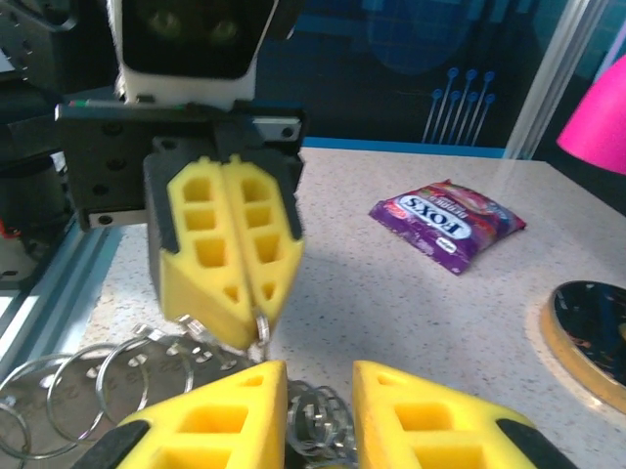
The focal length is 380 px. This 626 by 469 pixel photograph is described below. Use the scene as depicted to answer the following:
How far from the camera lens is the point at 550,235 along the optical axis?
50.8 centimetres

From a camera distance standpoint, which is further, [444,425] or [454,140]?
[454,140]

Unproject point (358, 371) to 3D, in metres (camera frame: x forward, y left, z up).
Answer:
(0.085, -0.010, -0.030)

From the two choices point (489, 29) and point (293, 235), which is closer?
point (293, 235)

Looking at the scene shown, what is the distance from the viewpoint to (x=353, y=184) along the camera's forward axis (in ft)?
1.833

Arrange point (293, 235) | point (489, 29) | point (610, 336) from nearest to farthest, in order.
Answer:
point (293, 235) < point (610, 336) < point (489, 29)

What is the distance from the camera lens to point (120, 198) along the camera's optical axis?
0.522 ft

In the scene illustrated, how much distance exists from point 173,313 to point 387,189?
46.9cm

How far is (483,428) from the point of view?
2.39 inches

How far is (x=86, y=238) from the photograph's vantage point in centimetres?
39.4

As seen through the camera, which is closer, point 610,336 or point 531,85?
point 610,336

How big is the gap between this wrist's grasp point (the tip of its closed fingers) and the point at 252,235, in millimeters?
58

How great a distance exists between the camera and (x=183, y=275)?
0.118m

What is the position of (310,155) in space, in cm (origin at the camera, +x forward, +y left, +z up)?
(62.3, 0.6, 13.4)

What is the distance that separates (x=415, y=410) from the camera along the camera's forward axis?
0.234 ft

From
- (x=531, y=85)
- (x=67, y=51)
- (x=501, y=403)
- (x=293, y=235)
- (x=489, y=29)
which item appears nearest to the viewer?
(x=293, y=235)

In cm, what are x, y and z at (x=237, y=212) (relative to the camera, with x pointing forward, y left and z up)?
(13.4, 2.7, 0.9)

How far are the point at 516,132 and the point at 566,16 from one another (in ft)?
0.678

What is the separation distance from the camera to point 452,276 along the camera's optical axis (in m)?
0.411

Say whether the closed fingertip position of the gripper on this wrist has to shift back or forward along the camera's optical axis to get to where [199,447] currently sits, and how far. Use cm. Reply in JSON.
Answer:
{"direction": "back", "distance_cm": 3.4}

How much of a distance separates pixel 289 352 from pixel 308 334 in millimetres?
25

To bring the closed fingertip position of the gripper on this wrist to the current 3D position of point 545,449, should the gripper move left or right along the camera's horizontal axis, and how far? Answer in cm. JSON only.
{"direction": "right", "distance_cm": 3.3}

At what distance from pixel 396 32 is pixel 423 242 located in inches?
15.65

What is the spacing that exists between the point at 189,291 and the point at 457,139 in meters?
0.760

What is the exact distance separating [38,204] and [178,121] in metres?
0.298

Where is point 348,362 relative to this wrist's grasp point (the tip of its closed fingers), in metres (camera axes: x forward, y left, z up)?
(0.211, -0.026, -0.064)

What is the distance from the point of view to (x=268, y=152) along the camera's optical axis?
15.1 centimetres
